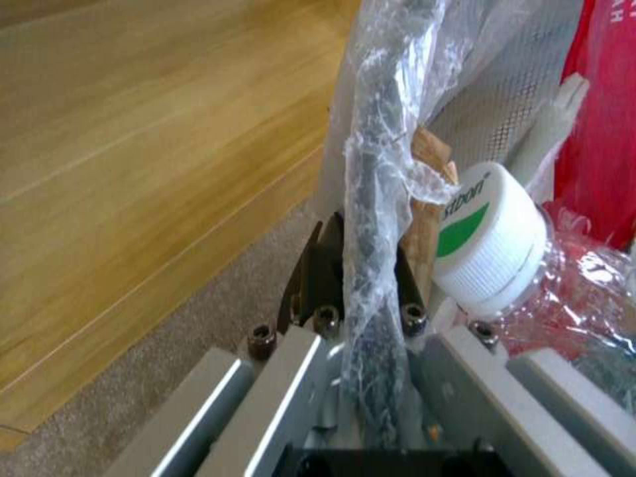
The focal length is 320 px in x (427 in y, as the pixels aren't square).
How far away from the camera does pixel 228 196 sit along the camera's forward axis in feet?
1.105

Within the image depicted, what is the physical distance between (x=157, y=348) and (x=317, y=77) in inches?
12.95

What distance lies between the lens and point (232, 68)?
409 mm

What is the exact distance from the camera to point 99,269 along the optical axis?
0.274 m

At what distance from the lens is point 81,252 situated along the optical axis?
27.5 cm

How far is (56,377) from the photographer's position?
0.879 ft

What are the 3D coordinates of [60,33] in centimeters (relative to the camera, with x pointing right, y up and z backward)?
(-28.7, 17.4, -35.6)

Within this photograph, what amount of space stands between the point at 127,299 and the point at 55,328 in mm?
51

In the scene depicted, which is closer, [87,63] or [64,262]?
[64,262]

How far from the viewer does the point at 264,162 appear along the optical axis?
0.366 metres

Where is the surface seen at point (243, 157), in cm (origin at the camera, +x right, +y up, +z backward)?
(-8.2, 7.0, -36.1)

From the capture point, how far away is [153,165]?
12.80 inches

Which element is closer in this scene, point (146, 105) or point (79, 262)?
point (79, 262)

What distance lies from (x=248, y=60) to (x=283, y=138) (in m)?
0.105

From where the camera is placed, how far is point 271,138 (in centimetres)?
38.2

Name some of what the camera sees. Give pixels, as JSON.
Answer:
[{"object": "white green-marked cap", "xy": [487, 242]}, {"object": "plastic liner", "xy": [371, 199]}]

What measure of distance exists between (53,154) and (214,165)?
0.147 m

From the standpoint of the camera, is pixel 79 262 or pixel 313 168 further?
pixel 313 168
